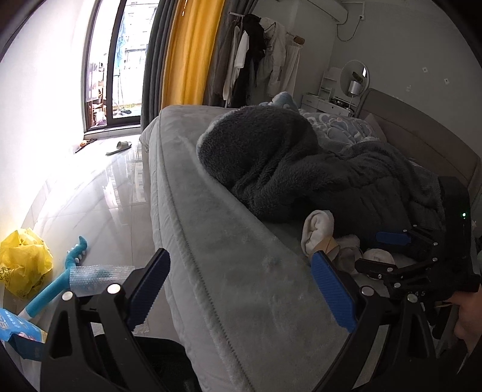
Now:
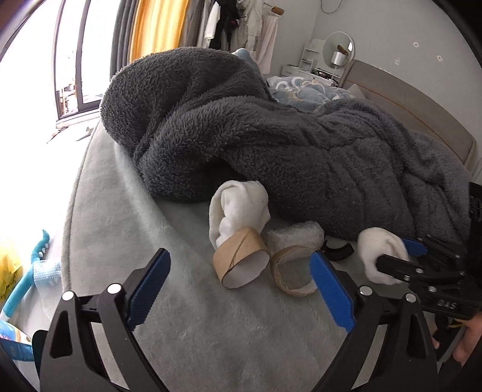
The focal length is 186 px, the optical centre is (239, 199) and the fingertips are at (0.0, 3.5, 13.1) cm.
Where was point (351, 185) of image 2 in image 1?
[374, 211]
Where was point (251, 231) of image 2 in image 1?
[331, 238]
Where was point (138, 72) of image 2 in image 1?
[245, 124]
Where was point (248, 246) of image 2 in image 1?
[331, 246]
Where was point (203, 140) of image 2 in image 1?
[304, 186]
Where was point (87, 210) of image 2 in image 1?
[201, 225]
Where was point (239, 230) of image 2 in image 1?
[326, 237]
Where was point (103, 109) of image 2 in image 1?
[207, 145]
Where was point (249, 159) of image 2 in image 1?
[326, 198]
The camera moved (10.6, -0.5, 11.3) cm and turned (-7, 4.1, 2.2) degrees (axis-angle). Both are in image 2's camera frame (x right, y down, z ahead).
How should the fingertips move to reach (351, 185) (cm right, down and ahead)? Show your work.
Match in image 1: (374, 211)
Lens distortion: too large to triangulate
Estimated depth ≈ 20.8 cm
Right of the camera ≈ 14.5 cm
Down from the camera ≈ -1.9 cm
From the fingertips = (right, down, depth) - fingertips = (14.5, -1.9, 20.8) - (0.0, 3.5, 13.1) = (14.5, -5.4, 7.7) cm
Would closing now pinch that exact spot? no
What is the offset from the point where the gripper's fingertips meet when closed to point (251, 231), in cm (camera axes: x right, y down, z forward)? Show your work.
Match in image 1: (331, 238)
Lens distortion: too large to triangulate
Estimated depth ≈ 13.5 cm
Right of the camera = (x - centre x) × depth / focal length = (251 - 239) × 13.5 / 186 = 0.9 cm
Down from the camera = (y - centre y) × depth / focal length = (231 - 199) × 13.5 / 186 = 2.3 cm
From the fingertips = (right, down, depth) - fingertips = (0.9, 2.3, 13.5) - (0.0, 3.5, 13.1) = (0.9, -1.2, 0.4) cm
Would closing now pinch that exact spot? maybe
